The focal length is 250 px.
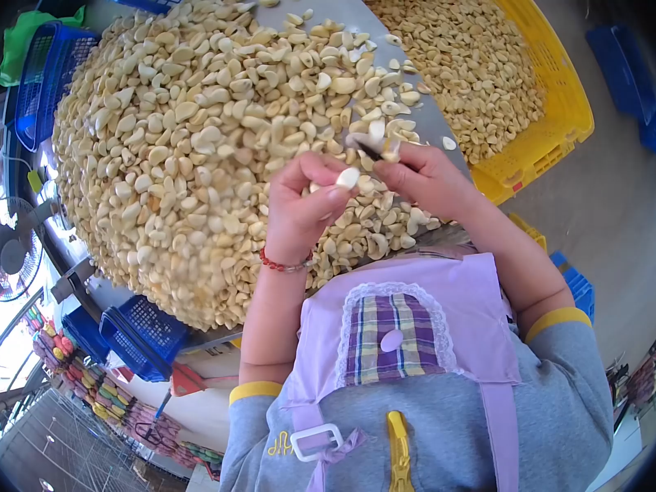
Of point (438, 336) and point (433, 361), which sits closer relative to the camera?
point (433, 361)

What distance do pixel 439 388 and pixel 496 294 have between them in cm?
11.9

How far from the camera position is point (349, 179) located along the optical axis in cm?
20.2

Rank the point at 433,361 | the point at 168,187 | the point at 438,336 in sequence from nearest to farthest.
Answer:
the point at 433,361, the point at 438,336, the point at 168,187

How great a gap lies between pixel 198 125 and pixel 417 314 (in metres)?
0.346

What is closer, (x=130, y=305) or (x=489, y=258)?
(x=489, y=258)

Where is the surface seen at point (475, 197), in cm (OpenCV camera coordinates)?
(14.9, -4.9, 21.9)

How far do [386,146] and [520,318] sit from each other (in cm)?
29.6

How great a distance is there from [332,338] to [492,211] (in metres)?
0.204

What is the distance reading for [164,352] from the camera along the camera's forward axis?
19.10 inches

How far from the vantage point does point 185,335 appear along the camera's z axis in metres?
0.583

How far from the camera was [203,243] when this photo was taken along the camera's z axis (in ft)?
1.198

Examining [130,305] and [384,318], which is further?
[130,305]

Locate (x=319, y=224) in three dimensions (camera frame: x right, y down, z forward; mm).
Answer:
(-8, -22, 252)

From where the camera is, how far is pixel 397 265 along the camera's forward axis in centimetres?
27.7

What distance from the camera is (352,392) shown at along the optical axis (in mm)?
179

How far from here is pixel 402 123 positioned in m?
0.308

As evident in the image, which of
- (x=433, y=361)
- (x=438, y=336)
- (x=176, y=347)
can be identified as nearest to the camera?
(x=433, y=361)

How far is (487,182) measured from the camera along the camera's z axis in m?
0.431

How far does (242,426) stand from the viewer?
227mm

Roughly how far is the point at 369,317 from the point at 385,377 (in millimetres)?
67

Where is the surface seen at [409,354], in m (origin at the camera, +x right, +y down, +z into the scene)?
(0.058, 0.077, 0.161)

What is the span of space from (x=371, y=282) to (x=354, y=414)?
0.140 meters
